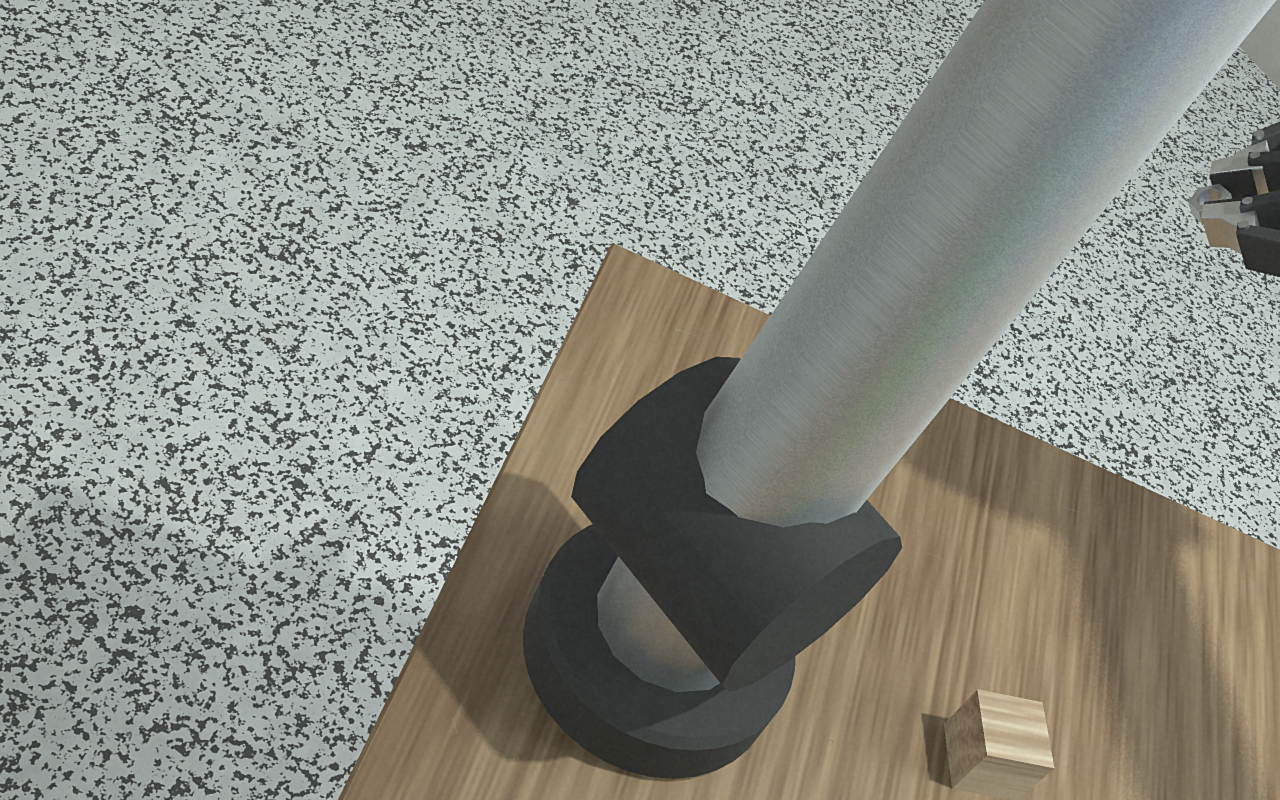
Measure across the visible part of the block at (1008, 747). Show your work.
True size ≈ 5.1 cm
Endpoints: (945, 735), (1051, 755)
Size in the image = sqrt((1051 - 945)^2 + (755 - 735)^2) = 108 px
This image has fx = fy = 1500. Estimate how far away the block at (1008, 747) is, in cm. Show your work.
Distance from the camera = focal length * true size / size in the image = 1500 * 5.1 / 108 = 70.8 cm
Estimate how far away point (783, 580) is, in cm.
56.3
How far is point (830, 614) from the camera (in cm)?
62.4
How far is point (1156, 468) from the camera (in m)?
2.10
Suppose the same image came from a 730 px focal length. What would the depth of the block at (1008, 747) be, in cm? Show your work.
Distance from the camera = focal length * true size / size in the image = 730 * 5.1 / 108 = 34.5 cm
